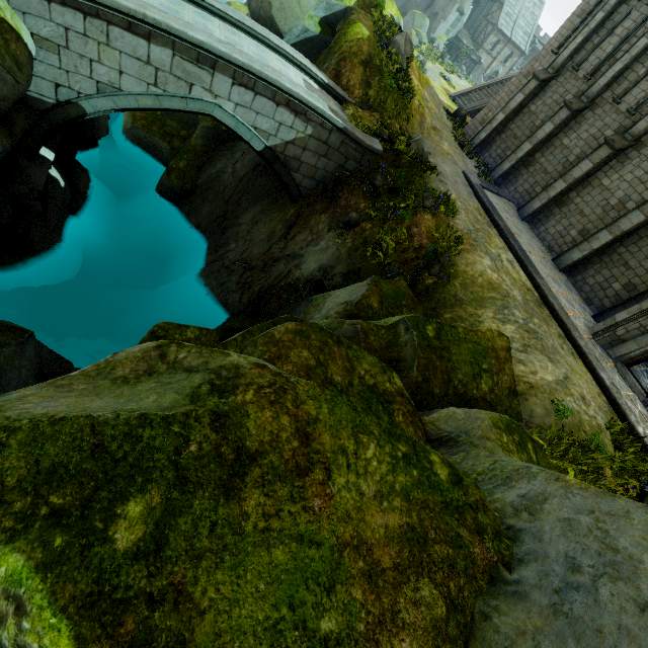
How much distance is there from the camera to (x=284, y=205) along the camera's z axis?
14.2m

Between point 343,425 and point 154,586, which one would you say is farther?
point 343,425

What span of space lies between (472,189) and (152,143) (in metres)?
16.4

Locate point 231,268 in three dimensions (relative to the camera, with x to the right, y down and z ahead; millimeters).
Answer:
(-4139, -2466, 14477)

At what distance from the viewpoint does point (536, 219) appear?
55.2 ft

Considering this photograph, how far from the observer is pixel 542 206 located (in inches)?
634

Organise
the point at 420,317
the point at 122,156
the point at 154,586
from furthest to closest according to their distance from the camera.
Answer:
1. the point at 122,156
2. the point at 420,317
3. the point at 154,586

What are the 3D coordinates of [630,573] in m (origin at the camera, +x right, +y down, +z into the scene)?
(2.33, 1.90, 2.47)

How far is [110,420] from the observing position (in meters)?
2.52

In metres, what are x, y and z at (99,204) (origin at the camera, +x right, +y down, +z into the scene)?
(-10.37, -5.55, 14.98)

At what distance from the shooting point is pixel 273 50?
1161 cm

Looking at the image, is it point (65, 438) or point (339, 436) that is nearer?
point (65, 438)

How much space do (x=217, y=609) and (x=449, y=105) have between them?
35788 millimetres

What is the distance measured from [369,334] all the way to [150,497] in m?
5.48

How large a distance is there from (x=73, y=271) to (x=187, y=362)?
13509 millimetres

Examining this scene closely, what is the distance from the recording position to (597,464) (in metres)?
7.23

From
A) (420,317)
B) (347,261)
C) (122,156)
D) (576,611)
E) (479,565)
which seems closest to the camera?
(576,611)

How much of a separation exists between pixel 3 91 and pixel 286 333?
8.90 metres

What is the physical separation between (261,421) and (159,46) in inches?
422

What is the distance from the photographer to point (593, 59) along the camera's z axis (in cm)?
1561

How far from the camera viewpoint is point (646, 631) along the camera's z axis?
7.12ft

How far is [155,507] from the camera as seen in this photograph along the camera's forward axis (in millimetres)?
2164

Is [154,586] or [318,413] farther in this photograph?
[318,413]
